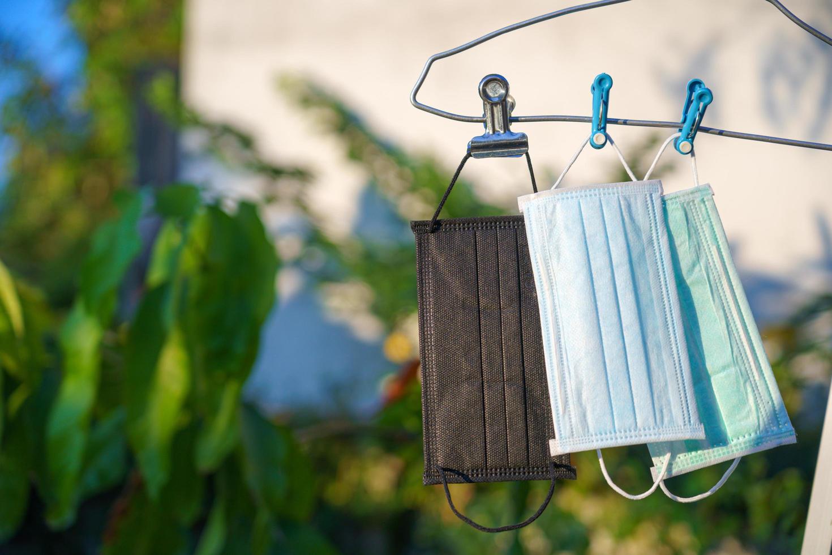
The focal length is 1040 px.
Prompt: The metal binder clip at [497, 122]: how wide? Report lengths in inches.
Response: 1.4 inches

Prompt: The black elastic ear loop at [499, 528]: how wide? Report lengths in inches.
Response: 2.6 inches

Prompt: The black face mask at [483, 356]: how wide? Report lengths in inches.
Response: 3.2 inches

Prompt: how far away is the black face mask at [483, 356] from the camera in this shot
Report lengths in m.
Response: 0.727 meters

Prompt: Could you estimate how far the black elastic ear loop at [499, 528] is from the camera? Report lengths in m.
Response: 0.706 meters

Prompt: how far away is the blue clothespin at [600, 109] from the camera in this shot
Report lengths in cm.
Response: 71.3 centimeters

